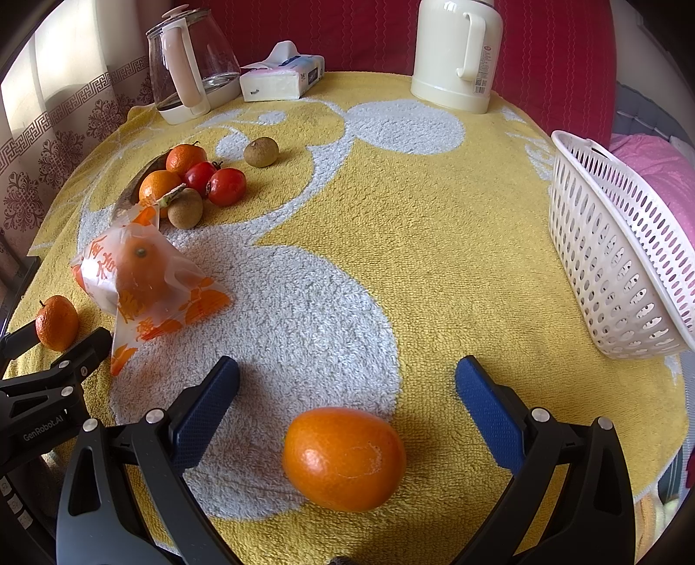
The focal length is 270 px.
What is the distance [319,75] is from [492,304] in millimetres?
422

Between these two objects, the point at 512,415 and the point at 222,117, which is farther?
the point at 222,117

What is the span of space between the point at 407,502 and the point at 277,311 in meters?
0.104

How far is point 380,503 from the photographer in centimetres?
6.2

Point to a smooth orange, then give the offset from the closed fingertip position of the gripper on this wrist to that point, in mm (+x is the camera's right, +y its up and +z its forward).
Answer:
[344,457], offset (-1, -12, -65)

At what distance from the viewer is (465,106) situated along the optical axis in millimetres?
284

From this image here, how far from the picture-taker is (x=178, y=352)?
11.3 cm

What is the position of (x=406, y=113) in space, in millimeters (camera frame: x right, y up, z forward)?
(71, 196, 255)

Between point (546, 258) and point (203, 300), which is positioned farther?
point (546, 258)

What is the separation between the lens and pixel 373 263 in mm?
141

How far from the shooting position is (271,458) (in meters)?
0.088

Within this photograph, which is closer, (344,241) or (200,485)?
(200,485)

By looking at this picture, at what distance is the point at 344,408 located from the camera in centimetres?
8.2

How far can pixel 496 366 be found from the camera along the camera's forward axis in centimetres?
10.6

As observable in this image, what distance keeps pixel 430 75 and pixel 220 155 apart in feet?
0.968

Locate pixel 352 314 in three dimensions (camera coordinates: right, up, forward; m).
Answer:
(0.004, -0.014, 0.125)

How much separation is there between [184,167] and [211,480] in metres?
0.209

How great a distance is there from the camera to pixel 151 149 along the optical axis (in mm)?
242
